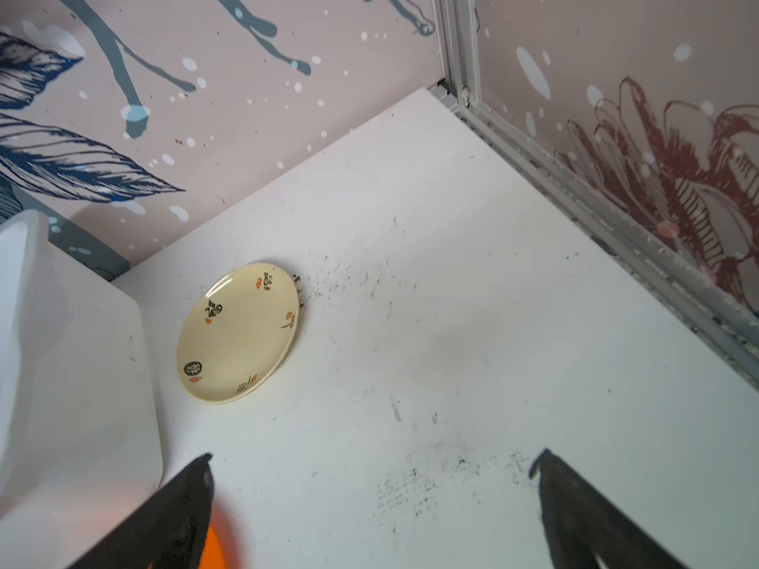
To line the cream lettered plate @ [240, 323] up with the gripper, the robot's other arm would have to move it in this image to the right.
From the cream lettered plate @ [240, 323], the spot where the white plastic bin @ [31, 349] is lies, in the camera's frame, 3.8 inches left, 0.1 inches down and 5.4 inches back.
